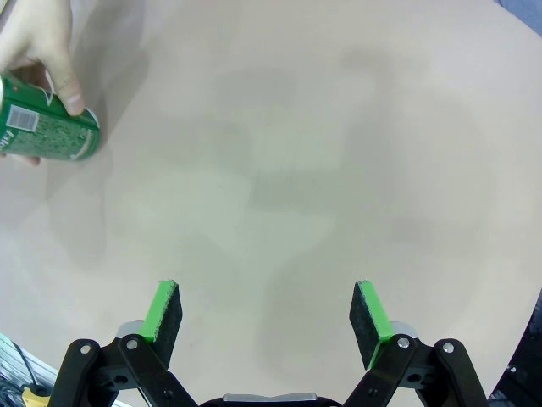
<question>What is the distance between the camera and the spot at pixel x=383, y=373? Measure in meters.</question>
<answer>0.07 m.</answer>
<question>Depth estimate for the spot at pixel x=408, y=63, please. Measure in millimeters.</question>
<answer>251 mm.</answer>
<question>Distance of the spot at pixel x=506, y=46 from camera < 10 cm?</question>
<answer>Nope.</answer>
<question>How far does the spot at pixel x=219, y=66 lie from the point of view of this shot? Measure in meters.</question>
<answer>0.25 m.</answer>
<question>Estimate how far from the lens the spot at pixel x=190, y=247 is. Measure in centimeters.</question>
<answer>27 cm.</answer>
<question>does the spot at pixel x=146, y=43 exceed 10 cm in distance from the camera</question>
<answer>Yep.</answer>
